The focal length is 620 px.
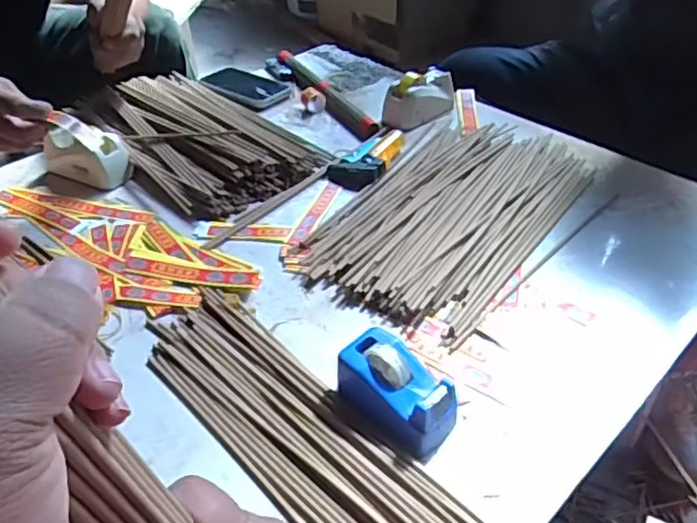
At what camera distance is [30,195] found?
0.79 meters

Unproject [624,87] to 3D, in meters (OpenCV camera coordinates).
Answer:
(0.495, -0.311, 1.114)

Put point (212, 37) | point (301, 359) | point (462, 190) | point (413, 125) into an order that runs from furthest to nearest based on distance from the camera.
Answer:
point (212, 37) → point (413, 125) → point (462, 190) → point (301, 359)

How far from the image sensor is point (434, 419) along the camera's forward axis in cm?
48.2

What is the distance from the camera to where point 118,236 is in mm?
715

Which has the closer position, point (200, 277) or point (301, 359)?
point (301, 359)

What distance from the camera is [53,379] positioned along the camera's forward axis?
0.14 metres

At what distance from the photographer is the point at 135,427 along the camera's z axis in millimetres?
509

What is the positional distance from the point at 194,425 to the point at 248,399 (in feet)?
0.16

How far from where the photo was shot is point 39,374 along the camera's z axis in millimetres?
138

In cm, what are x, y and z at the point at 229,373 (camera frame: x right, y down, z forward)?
(-10.6, 10.0, 55.5)

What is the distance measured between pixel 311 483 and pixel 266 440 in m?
0.06

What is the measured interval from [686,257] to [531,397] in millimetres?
282

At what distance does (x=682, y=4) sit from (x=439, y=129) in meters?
0.44

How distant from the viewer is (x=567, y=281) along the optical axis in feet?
2.13

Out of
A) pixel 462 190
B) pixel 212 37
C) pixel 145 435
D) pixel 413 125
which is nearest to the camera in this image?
pixel 145 435

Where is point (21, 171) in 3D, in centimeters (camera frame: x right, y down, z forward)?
(-43.7, -12.0, 83.0)

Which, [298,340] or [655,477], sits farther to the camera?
[655,477]

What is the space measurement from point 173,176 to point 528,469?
53.5 centimetres

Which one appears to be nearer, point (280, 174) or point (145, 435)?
point (145, 435)

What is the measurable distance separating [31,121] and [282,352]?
420mm

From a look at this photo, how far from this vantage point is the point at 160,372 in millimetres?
562

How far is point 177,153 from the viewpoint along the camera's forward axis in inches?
31.44
